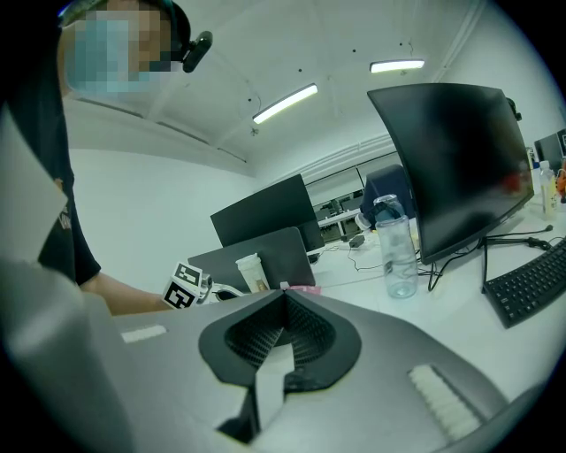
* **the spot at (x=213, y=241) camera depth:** 6.6ft.
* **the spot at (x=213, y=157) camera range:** 8.4ft.
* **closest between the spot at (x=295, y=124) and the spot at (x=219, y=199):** The spot at (x=219, y=199).
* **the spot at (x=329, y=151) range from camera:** 8.7ft.
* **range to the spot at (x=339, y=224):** 9.8ft.
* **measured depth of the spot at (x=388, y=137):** 6.5ft.
